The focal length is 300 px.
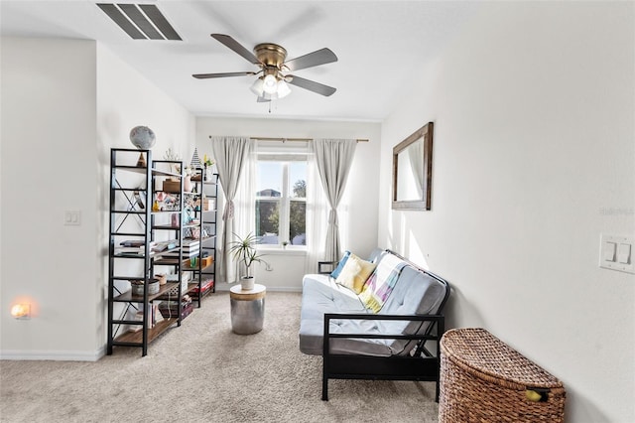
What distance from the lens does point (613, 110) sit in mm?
1019

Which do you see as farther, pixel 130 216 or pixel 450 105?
pixel 130 216

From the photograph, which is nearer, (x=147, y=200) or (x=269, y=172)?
(x=147, y=200)

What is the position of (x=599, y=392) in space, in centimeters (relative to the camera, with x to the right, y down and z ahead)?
(99, 63, 105)

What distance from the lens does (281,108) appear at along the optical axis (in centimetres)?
388

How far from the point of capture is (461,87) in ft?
6.77

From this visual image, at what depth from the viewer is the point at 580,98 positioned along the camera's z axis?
3.74 feet

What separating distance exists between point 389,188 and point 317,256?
1408mm

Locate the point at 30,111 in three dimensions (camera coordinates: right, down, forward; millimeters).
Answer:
(-2260, -785, 2357)

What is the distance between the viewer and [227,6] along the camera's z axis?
188cm

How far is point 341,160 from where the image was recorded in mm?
4234

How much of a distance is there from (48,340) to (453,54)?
3854mm

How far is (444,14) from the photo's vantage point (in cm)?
190

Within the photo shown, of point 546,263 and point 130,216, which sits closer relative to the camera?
point 546,263

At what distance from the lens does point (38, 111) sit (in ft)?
7.75

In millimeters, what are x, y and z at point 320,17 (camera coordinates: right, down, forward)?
(23, -1270, 1962)

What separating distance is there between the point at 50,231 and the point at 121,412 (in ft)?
5.01

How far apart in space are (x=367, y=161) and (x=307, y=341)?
9.50 feet

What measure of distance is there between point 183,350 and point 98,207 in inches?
55.1

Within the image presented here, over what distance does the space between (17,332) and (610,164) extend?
12.6 feet

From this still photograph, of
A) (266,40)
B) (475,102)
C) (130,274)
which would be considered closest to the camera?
(475,102)

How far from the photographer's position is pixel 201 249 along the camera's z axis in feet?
12.4

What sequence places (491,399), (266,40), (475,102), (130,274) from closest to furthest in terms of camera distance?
(491,399) → (475,102) → (266,40) → (130,274)
